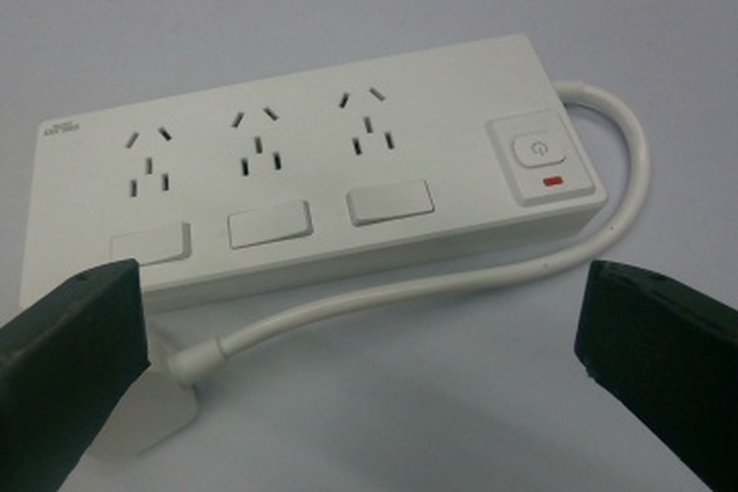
### Between the claim that the power button at (540, 150) is further left than the power strip and the claim that the power strip is further left than the power button at (540, 150), which is correct, the second claim or the first claim?
The second claim

### If this photo were mirrored left-to-right, would the power strip then appear to the left of the power button at (540, 150)?
No

